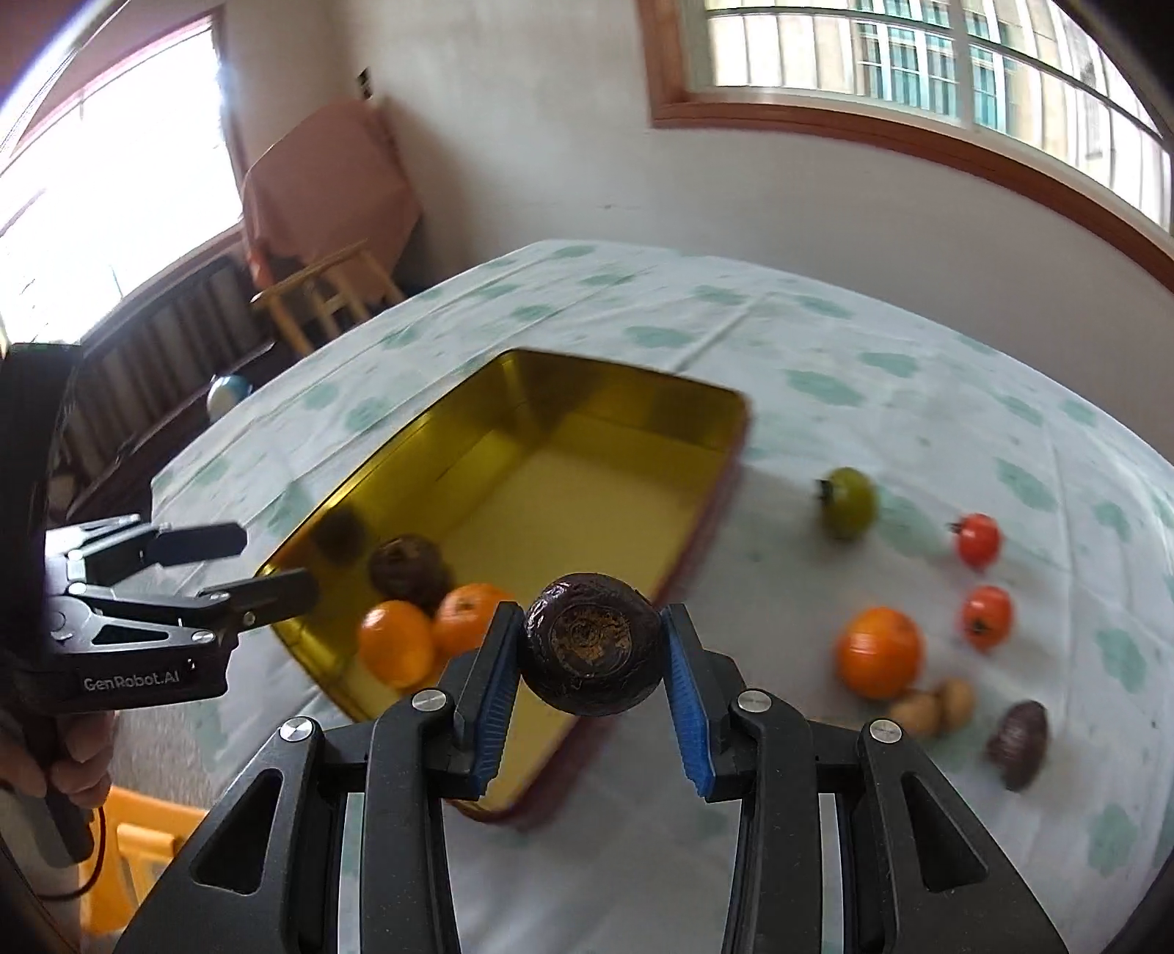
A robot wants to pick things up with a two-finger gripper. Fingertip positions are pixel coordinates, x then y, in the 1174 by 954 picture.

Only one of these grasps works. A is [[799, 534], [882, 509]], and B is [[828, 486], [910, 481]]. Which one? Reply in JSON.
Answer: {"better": "A", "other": "finger_hits_object"}

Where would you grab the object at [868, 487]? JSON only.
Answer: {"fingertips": [[794, 497], [886, 539]]}

